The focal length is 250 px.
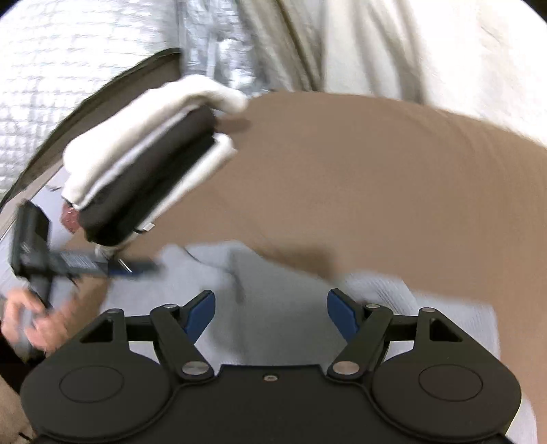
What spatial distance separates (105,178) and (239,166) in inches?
10.14

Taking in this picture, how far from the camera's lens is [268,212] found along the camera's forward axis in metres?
0.35

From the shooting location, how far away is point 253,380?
0.05 m

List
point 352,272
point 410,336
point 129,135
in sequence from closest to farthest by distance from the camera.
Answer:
point 410,336 → point 352,272 → point 129,135

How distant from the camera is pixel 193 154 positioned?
0.46 m

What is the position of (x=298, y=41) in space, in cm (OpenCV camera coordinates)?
(12.9, -88.9, 87.0)

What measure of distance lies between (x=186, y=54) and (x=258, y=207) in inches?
37.38

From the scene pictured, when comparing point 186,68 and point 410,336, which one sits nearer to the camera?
point 410,336

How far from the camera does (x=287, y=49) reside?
0.89 metres

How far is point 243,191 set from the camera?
0.41m

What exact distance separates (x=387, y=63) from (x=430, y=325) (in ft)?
2.50

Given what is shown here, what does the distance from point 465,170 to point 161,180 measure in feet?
1.68

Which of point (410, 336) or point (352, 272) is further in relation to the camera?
point (352, 272)

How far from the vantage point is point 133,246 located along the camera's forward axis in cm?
43.9

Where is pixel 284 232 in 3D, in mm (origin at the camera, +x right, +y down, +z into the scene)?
(19, -9, 316)

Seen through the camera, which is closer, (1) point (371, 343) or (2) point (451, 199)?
(1) point (371, 343)

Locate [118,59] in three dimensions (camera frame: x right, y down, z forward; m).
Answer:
(-0.535, -0.638, 0.605)

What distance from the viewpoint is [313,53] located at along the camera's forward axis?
35.39 inches

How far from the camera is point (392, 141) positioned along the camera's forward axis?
14.11 inches

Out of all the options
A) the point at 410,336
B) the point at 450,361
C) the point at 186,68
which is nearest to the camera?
the point at 450,361

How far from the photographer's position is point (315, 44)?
87.7 centimetres

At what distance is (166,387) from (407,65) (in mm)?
757

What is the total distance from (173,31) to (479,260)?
1135mm
